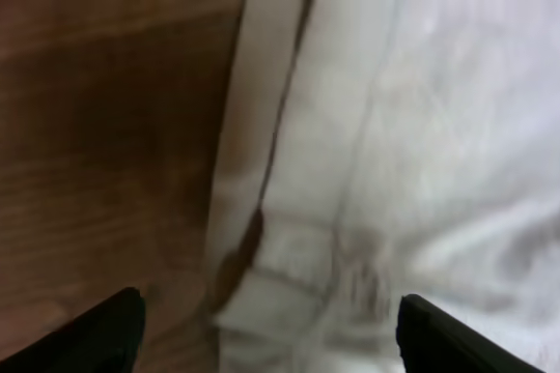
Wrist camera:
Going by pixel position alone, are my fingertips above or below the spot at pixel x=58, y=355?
above
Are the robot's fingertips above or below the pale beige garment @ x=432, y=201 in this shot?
below
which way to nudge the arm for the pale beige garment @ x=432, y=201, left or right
right
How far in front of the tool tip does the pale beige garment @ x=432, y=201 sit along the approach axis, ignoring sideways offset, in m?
0.045 m
